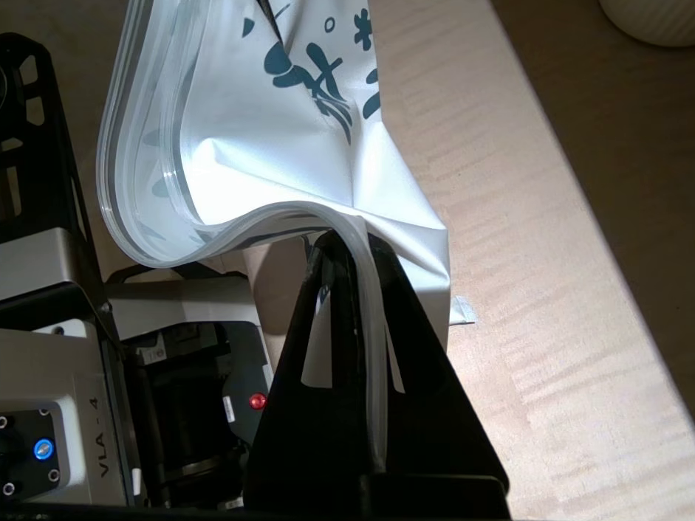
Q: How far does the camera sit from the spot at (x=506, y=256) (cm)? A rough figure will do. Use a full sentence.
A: The spot at (x=506, y=256) has a depth from the camera of 29 centimetres.
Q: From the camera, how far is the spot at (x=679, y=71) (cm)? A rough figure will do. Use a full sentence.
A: The z-distance from the camera to the spot at (x=679, y=71) is 31 centimetres.
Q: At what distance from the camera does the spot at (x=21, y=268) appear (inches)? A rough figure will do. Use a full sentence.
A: The distance between the lens and the spot at (x=21, y=268) is 15 inches.
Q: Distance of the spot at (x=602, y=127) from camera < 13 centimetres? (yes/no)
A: No.
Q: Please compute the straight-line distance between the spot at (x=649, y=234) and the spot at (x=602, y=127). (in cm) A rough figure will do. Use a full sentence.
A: The direct distance between the spot at (x=649, y=234) and the spot at (x=602, y=127) works out to 7 centimetres.
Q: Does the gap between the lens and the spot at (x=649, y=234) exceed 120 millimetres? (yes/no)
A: Yes.
